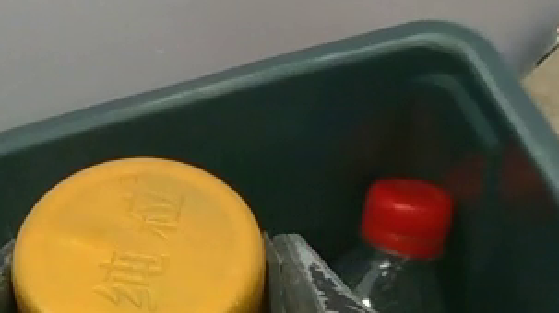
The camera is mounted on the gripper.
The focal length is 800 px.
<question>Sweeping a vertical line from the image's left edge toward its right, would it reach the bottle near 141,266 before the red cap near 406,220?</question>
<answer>yes</answer>
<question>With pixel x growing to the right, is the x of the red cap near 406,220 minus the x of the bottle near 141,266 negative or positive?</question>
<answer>positive</answer>
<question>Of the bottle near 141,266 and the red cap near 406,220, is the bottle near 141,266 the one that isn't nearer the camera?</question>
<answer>no</answer>
